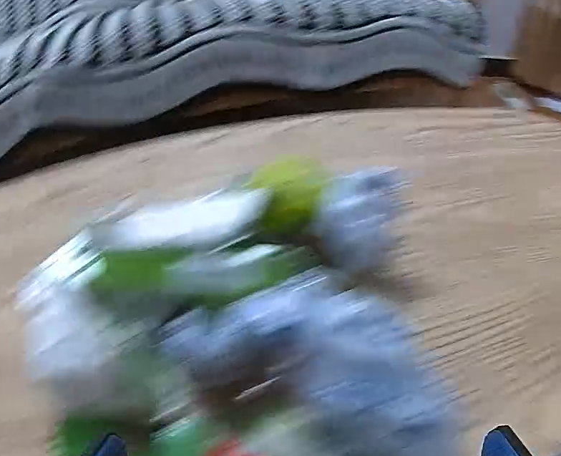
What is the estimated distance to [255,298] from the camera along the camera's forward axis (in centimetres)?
21.3

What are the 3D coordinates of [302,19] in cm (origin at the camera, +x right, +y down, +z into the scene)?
(4.1, -45.3, 87.6)

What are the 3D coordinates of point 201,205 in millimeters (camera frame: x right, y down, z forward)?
(-44, -13, 247)

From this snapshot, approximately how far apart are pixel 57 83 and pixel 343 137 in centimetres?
63.0

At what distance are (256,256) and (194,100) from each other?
746mm

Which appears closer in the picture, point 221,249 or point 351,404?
point 351,404

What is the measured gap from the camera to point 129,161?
0.419 meters

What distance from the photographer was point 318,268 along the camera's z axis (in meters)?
0.267

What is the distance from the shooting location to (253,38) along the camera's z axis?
855 millimetres

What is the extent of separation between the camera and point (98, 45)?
2.593 feet

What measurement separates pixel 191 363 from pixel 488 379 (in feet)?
0.538

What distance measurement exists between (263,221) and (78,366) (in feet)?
0.462

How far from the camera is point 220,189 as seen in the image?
1.215ft

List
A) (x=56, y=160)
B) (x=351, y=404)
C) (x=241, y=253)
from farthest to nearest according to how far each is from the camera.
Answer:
(x=56, y=160) > (x=241, y=253) > (x=351, y=404)

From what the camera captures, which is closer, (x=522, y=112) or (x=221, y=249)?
(x=221, y=249)

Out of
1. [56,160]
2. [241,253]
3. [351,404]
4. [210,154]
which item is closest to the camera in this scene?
[351,404]

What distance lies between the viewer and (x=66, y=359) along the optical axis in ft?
0.557

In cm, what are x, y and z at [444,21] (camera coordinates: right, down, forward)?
(38.9, -52.7, 95.5)

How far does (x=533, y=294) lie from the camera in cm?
26.9

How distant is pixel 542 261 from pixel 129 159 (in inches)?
15.06

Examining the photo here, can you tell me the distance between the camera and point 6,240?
33.7 centimetres

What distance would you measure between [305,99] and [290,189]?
751 mm

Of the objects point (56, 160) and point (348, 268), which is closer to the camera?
point (348, 268)
